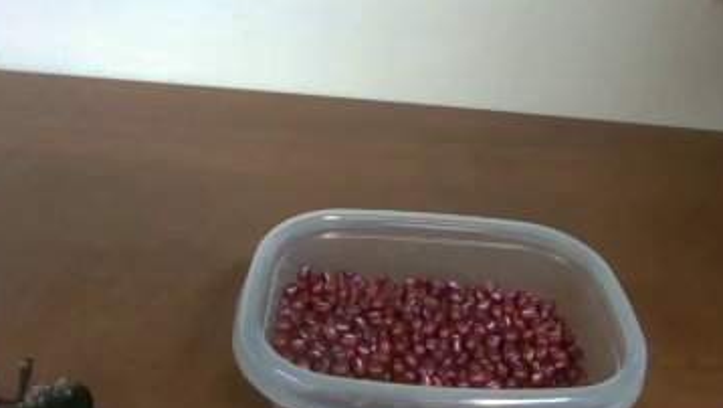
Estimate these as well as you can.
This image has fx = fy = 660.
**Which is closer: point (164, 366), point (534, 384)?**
point (534, 384)

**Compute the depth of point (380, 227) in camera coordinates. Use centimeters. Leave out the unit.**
31.4

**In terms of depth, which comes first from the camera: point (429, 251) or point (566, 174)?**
point (429, 251)

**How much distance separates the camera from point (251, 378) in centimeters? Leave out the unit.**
23.6

